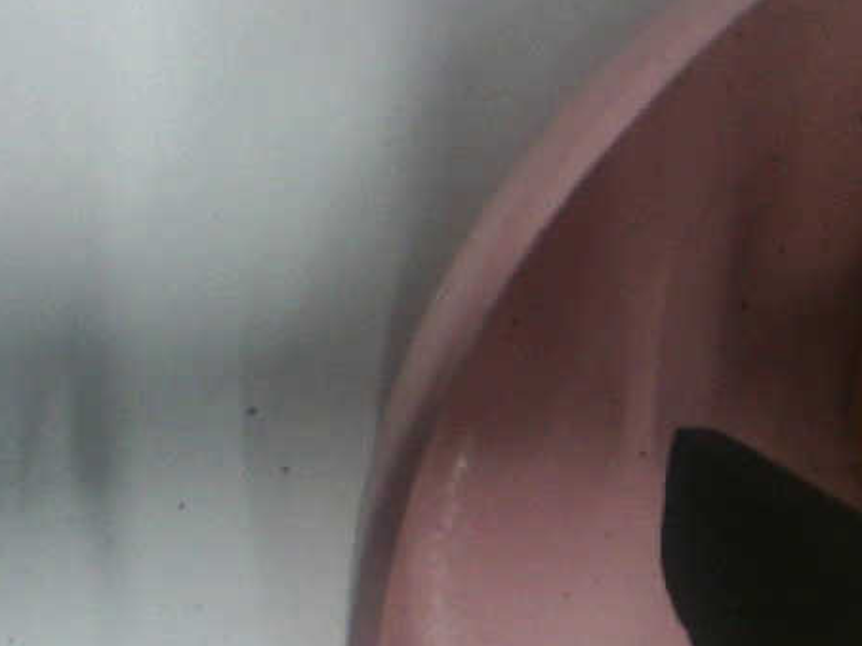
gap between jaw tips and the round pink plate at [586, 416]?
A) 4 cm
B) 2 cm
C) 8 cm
A
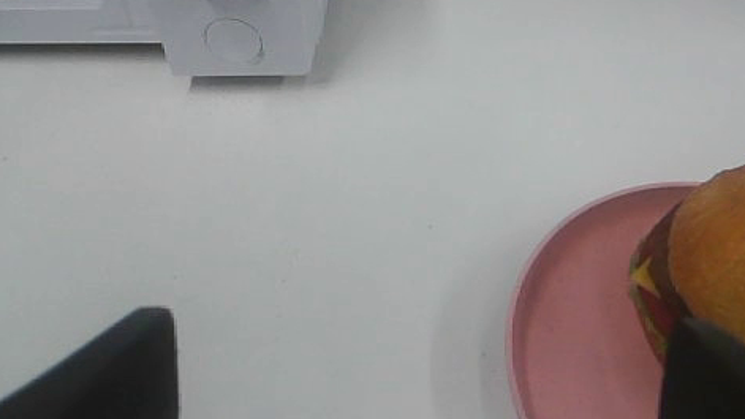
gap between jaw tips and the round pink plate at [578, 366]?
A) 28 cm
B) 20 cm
A
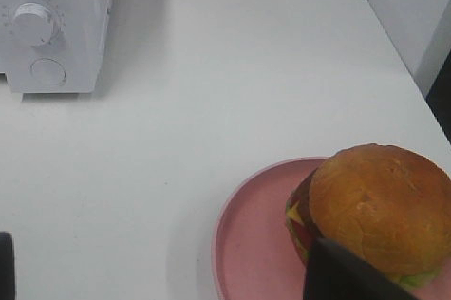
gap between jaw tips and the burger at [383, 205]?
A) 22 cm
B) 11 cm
A
